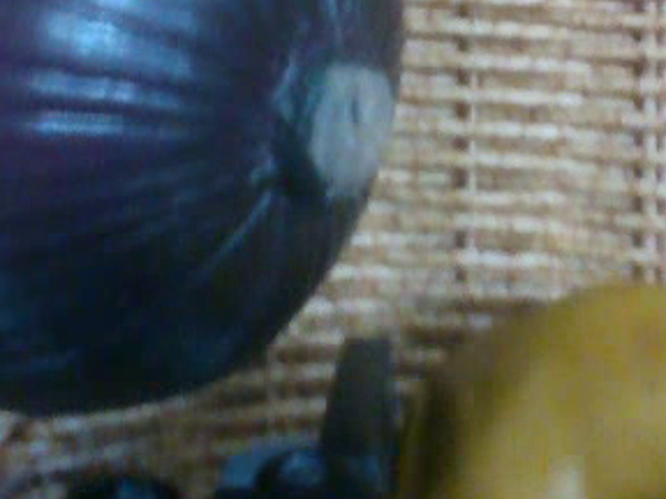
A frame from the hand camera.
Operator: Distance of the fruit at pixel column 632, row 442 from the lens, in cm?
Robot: It's about 15.1 centimetres away.
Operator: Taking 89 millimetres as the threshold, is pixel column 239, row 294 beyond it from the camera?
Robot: yes
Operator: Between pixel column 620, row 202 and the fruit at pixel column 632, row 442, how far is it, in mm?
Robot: The distance is about 74 millimetres.
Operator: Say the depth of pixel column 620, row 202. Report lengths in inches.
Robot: 8.6 inches.
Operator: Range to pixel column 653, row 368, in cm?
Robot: Depth: 15.6 centimetres.
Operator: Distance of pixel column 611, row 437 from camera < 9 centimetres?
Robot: no
